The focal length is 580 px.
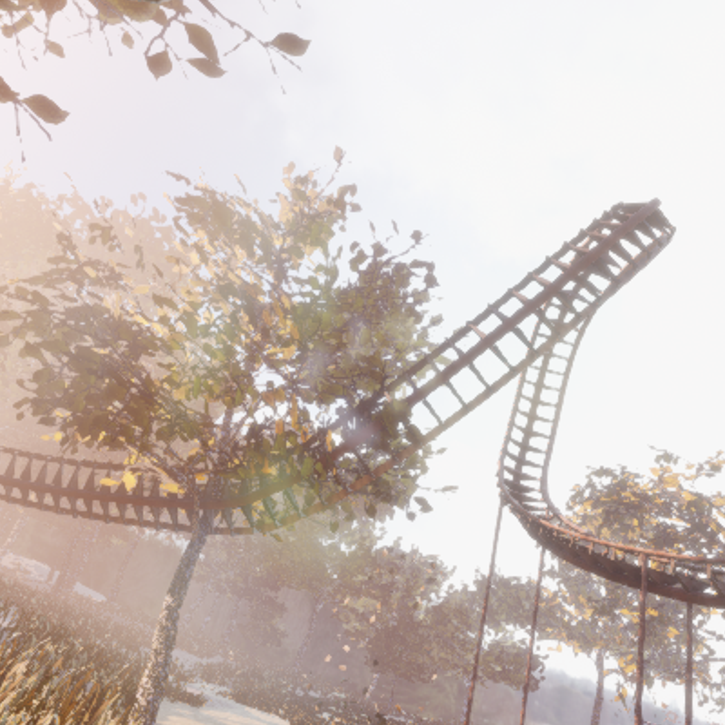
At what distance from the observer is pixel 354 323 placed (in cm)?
1863

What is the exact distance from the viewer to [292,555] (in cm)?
7061

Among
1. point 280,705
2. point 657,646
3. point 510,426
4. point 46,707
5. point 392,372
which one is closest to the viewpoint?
point 46,707

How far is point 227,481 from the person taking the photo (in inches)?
801

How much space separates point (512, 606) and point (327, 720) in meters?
40.1

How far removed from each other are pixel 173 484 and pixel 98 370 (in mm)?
5368

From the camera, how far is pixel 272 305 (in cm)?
1673

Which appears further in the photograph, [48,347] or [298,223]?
[298,223]

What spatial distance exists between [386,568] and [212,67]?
225 feet

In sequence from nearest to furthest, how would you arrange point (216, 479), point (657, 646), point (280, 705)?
point (216, 479)
point (280, 705)
point (657, 646)

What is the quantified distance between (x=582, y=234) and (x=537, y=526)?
1123 centimetres

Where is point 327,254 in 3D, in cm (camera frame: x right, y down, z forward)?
(-134, -412, 2247)

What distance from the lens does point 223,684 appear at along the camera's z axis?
154ft

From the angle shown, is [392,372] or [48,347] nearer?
[48,347]

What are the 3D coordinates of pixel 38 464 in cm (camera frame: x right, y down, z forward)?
(-2935, 938, 5354)

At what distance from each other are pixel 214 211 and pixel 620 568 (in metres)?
17.4

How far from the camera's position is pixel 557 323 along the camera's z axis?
29001 millimetres

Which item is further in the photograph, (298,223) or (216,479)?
(216,479)

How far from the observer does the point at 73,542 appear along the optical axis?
57.8 meters

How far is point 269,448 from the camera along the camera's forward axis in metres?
17.3

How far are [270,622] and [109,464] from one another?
60.3 metres

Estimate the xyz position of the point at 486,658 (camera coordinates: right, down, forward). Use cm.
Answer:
(1515, 3614, 6951)

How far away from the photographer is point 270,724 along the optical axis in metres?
30.1
